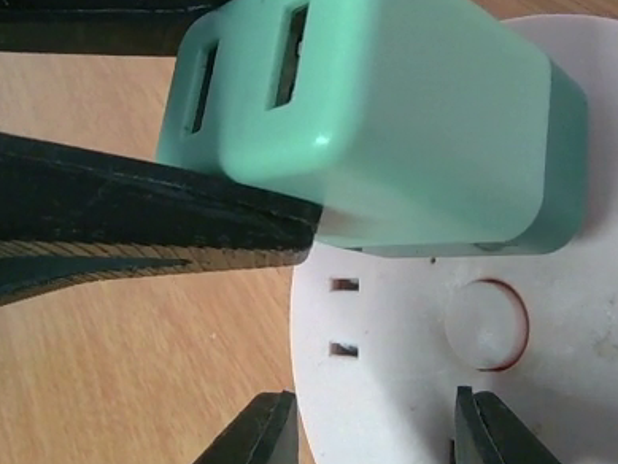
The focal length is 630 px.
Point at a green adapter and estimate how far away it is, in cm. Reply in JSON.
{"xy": [351, 88], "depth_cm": 5.8}
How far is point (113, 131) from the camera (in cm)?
28.6
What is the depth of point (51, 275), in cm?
8.3
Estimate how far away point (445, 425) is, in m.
0.104
